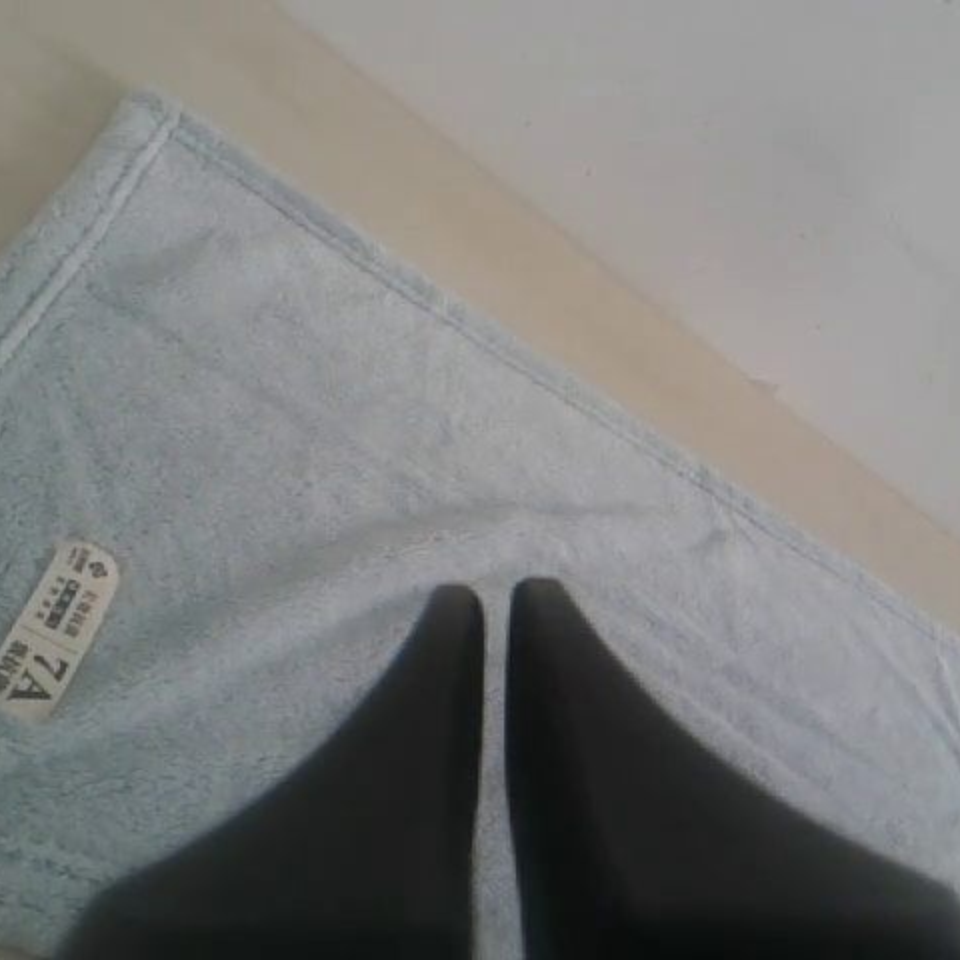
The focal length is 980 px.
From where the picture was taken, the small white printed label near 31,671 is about 0.274m away.
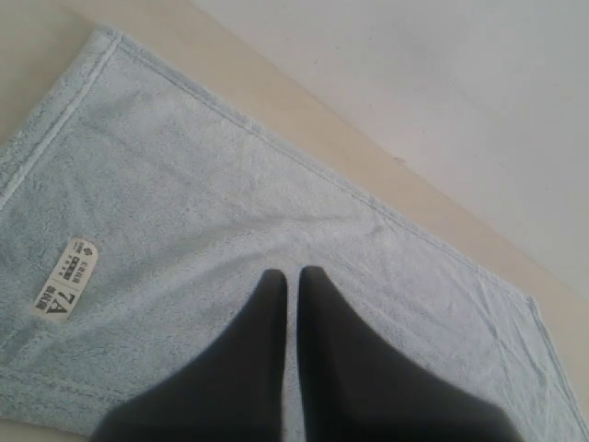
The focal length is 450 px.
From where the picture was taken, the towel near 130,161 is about 0.371m away.
